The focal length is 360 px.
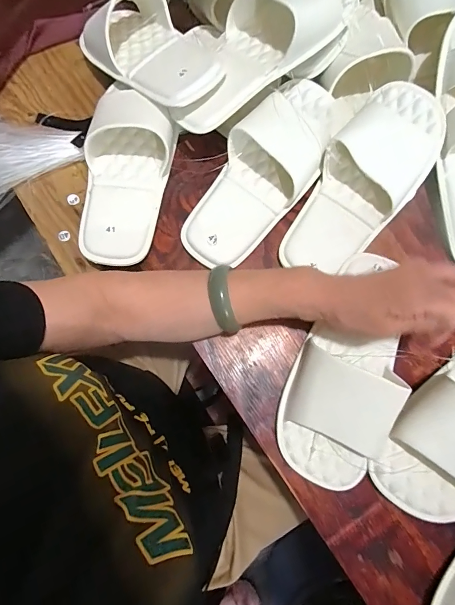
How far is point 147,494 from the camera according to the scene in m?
0.246

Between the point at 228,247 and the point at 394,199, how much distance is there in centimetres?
18.1

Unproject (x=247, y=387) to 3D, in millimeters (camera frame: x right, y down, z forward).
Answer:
(21, 90, 378)

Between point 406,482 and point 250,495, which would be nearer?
point 406,482

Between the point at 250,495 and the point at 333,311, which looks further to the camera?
the point at 250,495

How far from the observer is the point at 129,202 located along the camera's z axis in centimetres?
39.9

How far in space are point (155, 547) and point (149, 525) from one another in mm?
13

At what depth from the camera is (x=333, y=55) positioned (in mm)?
402

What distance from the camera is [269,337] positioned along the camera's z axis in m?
0.385

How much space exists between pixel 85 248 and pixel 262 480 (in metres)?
0.387

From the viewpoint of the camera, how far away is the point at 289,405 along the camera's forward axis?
35.5 cm

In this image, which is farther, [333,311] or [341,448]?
[341,448]

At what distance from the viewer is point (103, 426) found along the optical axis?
25.1 centimetres

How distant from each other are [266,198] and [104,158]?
19.2 centimetres

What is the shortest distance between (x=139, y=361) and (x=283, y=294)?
26.9cm

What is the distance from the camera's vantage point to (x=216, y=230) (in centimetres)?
39.3

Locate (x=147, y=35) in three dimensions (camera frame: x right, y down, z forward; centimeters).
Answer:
(-9.5, -32.0, 43.2)

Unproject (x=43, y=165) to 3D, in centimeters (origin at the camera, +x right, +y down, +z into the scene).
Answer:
(-21.7, -16.1, 42.5)

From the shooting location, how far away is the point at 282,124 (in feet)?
1.245

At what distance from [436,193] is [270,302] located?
0.242 m

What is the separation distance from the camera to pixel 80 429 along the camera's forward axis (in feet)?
0.778

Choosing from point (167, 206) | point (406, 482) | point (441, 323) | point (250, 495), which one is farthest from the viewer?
point (250, 495)

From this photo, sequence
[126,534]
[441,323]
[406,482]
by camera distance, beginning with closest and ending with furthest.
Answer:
[126,534] → [441,323] → [406,482]
